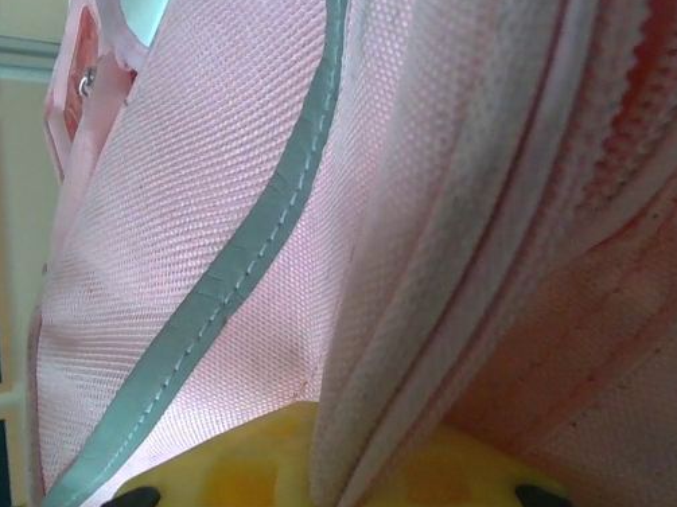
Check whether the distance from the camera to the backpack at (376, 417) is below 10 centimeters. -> Yes
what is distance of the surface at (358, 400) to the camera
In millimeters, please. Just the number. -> 65
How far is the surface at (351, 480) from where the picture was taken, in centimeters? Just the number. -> 6.3
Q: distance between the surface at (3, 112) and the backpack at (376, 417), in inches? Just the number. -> 28.9
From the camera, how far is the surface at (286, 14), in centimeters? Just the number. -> 10.2
